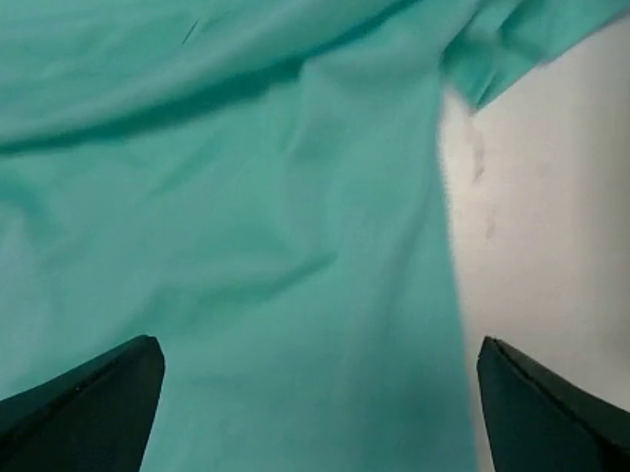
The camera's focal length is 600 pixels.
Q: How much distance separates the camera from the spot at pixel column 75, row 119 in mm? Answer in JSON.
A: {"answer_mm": 347}
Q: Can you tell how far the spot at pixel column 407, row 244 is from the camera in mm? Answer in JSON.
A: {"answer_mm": 318}
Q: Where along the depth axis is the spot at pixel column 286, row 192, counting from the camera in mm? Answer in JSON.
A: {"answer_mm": 328}
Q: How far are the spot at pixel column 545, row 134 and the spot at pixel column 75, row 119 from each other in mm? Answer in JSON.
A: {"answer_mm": 258}
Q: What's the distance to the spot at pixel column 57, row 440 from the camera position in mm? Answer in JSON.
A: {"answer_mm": 95}
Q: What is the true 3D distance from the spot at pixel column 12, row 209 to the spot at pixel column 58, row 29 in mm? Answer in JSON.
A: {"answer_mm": 105}
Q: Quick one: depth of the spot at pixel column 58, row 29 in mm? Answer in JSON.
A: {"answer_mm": 351}
